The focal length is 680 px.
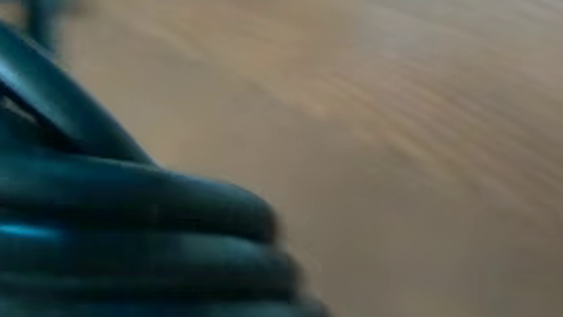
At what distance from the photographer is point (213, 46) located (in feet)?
2.646

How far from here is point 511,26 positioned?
0.606 metres

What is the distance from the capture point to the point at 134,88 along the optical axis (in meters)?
0.829

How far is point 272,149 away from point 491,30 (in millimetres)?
235

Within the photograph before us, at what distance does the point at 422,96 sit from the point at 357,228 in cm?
14.0

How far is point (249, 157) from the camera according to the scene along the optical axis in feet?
2.187

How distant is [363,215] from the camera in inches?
22.06

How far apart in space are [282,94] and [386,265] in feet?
0.805

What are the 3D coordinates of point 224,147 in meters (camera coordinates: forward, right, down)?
(0.693, -0.056, -0.011)

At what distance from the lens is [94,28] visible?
0.965 metres

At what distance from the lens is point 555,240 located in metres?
0.467

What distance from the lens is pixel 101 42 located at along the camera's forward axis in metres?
0.931

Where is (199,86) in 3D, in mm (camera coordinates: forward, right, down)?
(772, -90, -80)

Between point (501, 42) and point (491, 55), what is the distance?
0.016 m

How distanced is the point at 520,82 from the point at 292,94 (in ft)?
0.754

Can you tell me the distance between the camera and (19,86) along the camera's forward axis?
0.358 ft

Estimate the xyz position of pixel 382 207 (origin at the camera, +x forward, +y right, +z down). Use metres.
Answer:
(0.555, 0.085, 0.041)
